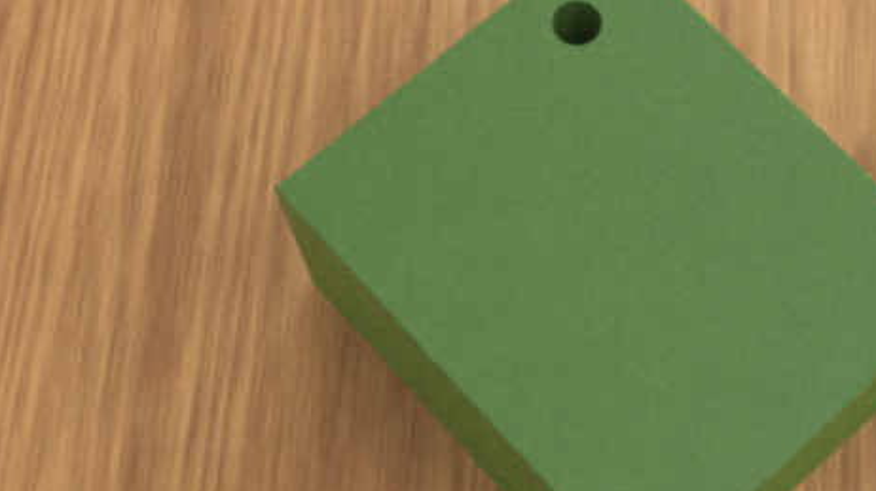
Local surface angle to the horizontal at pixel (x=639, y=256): 0°
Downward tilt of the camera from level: 69°
